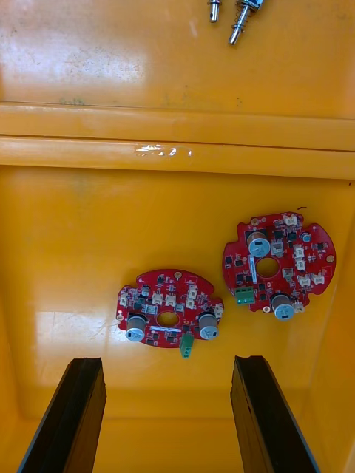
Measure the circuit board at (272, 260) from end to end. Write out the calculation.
Actual size ≈ 8.4 cm
Endpoints: (237, 241), (324, 290)
Apparent size = √((324 - 237)² + (290 - 241)²) = 100 px
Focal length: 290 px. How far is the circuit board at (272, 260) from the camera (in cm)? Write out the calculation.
Depth = focal length · actual size / apparent size = 290 · 8.4 / 100 = 24.4 cm
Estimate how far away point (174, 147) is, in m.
0.156
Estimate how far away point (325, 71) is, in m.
0.204
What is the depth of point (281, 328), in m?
0.275
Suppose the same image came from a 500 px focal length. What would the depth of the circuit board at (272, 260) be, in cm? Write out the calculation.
Depth = focal length · actual size / apparent size = 500 · 8.4 / 100 = 42.0 cm
